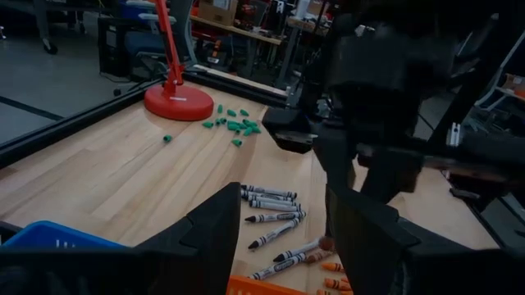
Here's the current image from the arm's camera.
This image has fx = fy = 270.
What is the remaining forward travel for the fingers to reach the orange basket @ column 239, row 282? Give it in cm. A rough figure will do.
Roughly 7 centimeters.

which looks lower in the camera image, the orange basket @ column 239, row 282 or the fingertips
In the camera image, the orange basket @ column 239, row 282 appears lower than the fingertips.

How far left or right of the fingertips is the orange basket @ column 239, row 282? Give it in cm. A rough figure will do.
For the orange basket @ column 239, row 282: 3 centimeters left.

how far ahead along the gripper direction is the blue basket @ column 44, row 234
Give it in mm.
Estimated 76 millimeters.

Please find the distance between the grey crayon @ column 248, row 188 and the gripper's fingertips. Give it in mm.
My estimate: 304 millimeters.

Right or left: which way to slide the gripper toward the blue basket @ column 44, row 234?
It's left for the blue basket @ column 44, row 234.

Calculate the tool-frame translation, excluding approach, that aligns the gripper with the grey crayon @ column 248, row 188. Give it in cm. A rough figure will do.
The gripper should go 3 centimeters left and 14 centimeters down.

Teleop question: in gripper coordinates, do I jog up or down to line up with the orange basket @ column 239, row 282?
Shift down.

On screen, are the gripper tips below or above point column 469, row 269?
In the shot, the gripper tips are above point column 469, row 269.

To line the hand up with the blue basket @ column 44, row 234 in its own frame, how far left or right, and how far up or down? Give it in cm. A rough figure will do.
It's 18 centimeters left and 8 centimeters down.

